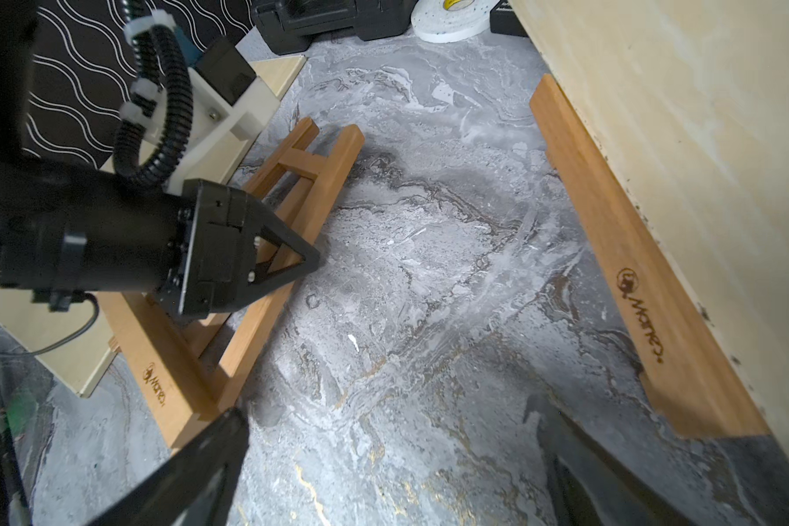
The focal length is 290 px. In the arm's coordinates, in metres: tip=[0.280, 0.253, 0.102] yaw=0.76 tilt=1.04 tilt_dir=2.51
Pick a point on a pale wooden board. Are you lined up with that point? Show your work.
Pale wooden board: at (694, 84)
Spot straight below the gripper: (440, 436)
Offset right in the image ≈ 0.123 m
Offset up in the image ≈ 0.108 m
Image right, in the arm's axes = (cos(yaw), sin(yaw)) = (cos(0.76), sin(0.76)) = (0.725, 0.689)
Image up, in the arm's axes = (-sin(yaw), cos(yaw)) = (-0.689, 0.725)
Move = offset right × image right + offset up × image up = 0.123 × (0.725, 0.689) + 0.108 × (-0.689, 0.725) = (0.015, 0.163) m
Target = tip + move = (0.280, 0.253) + (0.015, 0.163) = (0.295, 0.416) m
Distance to move = √(0.015² + 0.163²) = 0.164 m
Lined up (within 0.02 m)? 0.164 ≥ 0.02, so no
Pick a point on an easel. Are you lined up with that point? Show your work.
Easel: at (189, 395)
Spot straight below the gripper: (440, 436)
Offset right in the image ≈ -0.145 m
Offset up in the image ≈ 0.018 m
Image right, in the arm's axes = (cos(yaw), sin(yaw)) = (cos(0.76), sin(0.76)) = (0.725, 0.689)
Image up, in the arm's axes = (-sin(yaw), cos(yaw)) = (-0.689, 0.725)
Move = offset right × image right + offset up × image up = -0.145 × (0.725, 0.689) + 0.018 × (-0.689, 0.725) = (-0.118, -0.087) m
Target = tip + move = (0.280, 0.253) + (-0.118, -0.087) = (0.162, 0.166) m
Distance to move = √((-0.118)² + (-0.087)²) = 0.147 m
Lined up (within 0.02 m)? 0.147 ≥ 0.02, so no
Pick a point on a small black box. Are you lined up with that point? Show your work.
Small black box: at (505, 24)
Spot straight below the gripper: (440, 436)
Offset right in the image ≈ 0.098 m
Offset up in the image ≈ 0.351 m
Image right, in the arm's axes = (cos(yaw), sin(yaw)) = (cos(0.76), sin(0.76)) = (0.725, 0.689)
Image up, in the arm's axes = (-sin(yaw), cos(yaw)) = (-0.689, 0.725)
Move = offset right × image right + offset up × image up = 0.098 × (0.725, 0.689) + 0.351 × (-0.689, 0.725) = (-0.171, 0.322) m
Target = tip + move = (0.280, 0.253) + (-0.171, 0.322) = (0.109, 0.575) m
Distance to move = √((-0.171)² + 0.322²) = 0.365 m
Lined up (within 0.02 m)? 0.365 ≥ 0.02, so no
